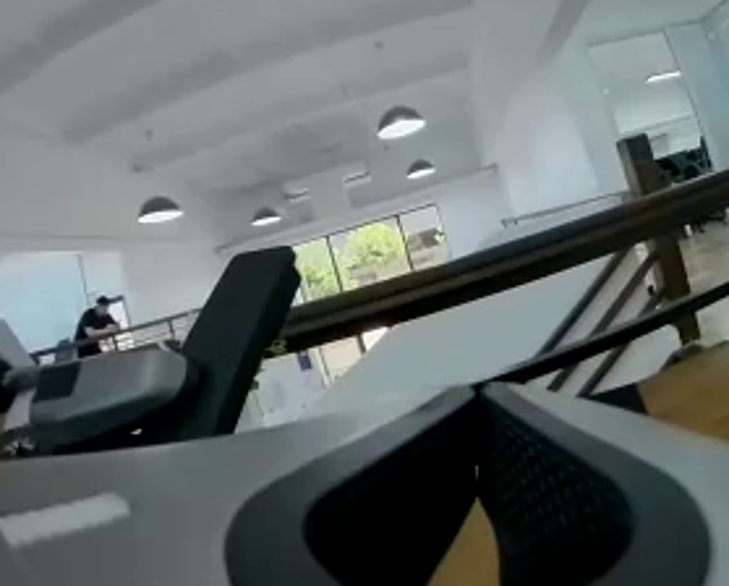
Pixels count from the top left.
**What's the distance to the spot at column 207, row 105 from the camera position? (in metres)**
Its depth is about 4.94 m.

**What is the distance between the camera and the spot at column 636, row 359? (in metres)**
The depth is 1.95 m.

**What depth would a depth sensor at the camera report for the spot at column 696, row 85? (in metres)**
Roughly 2.56 m.

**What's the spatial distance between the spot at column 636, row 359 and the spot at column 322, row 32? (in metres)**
Straight line: 4.45 m.

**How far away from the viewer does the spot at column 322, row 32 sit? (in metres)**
Estimated at 3.99 m.

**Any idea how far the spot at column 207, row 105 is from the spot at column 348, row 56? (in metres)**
That's roughly 1.99 m.

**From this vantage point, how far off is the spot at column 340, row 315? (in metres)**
Roughly 0.73 m from the viewpoint.

